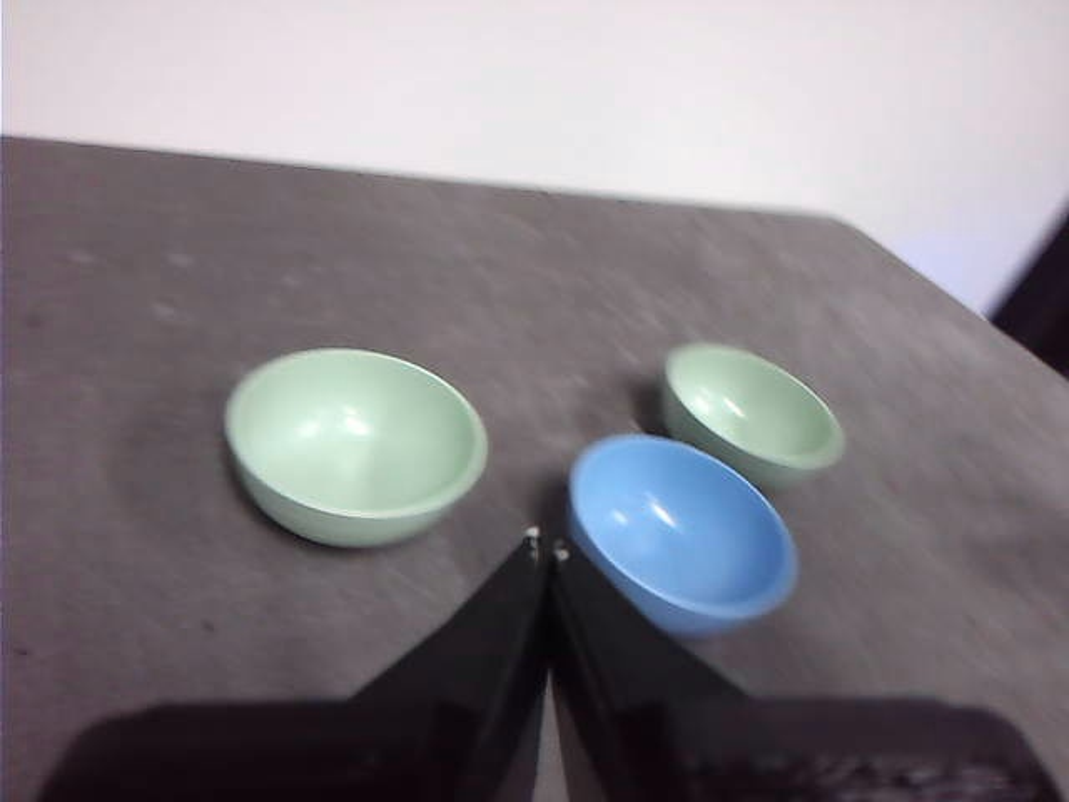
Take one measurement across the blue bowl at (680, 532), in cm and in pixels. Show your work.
True size ≈ 13.7 cm
Opposite edges: (592, 445), (762, 615)
Size in the image = √((762 − 592)² + (615 − 445)²) = 240 px
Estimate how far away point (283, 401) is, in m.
0.44
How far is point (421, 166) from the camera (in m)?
0.83
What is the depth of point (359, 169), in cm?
80.6
